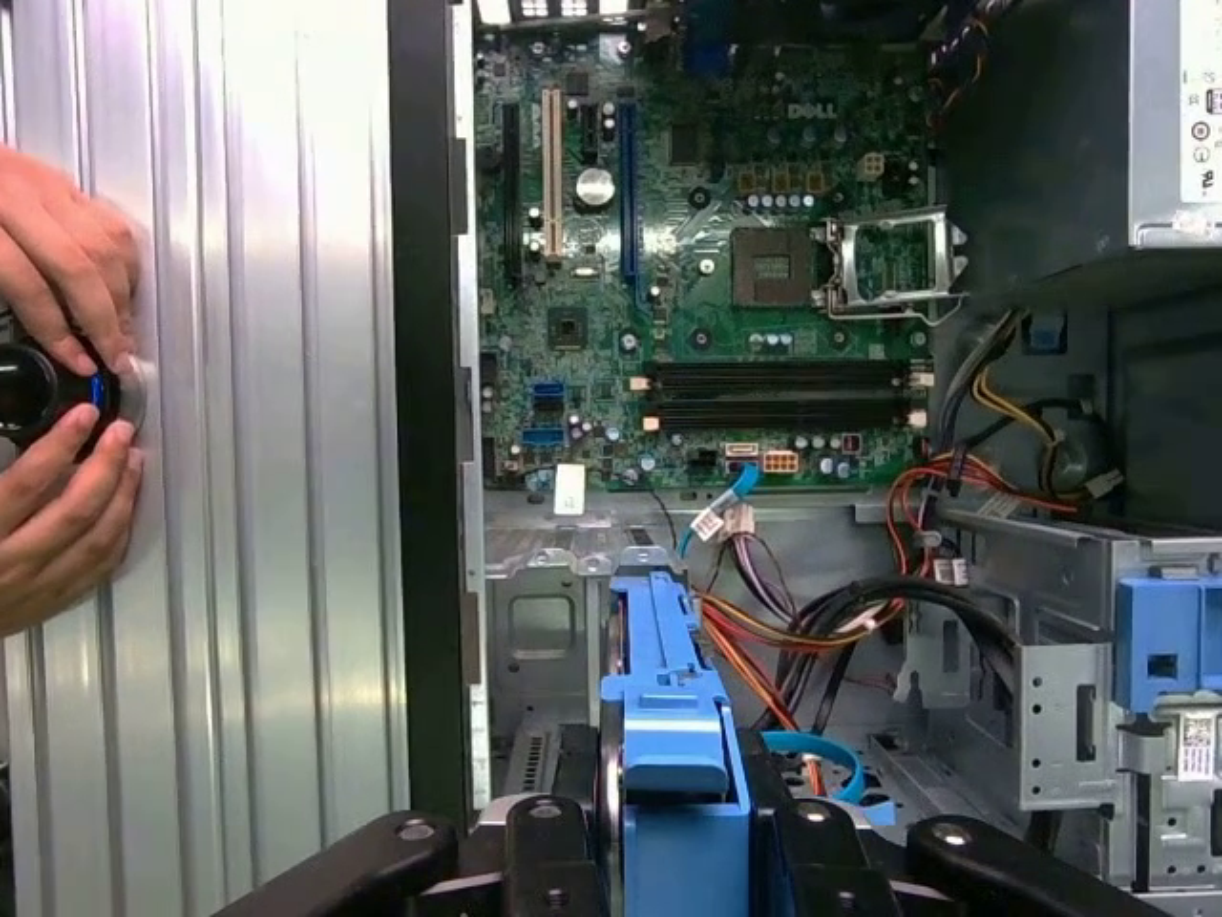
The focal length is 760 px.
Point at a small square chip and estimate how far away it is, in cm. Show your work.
Pixel: (770, 258)
Edges: (732, 267), (812, 267)
Apparent size = 812 - 732 = 80 px
Actual size: about 4.3 cm
Depth = focal length * actual size / apparent size = 760 * 4.3 / 80 = 40.9 cm
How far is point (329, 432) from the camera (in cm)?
42.2
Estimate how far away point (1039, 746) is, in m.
0.271
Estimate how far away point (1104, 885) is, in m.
0.094
